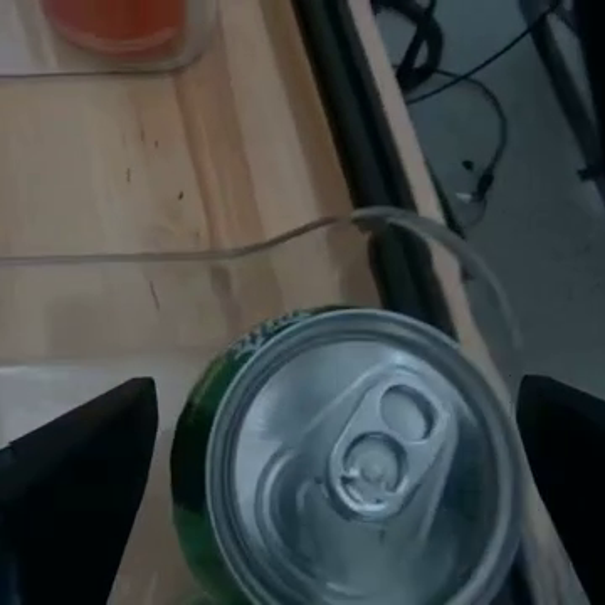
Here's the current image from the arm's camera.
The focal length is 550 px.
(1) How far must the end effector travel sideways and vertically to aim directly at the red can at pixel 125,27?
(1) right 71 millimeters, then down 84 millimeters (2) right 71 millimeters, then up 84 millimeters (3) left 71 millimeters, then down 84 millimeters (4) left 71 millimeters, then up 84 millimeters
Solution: 4
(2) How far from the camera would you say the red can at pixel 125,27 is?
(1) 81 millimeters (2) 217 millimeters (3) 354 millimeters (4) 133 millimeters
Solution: 2
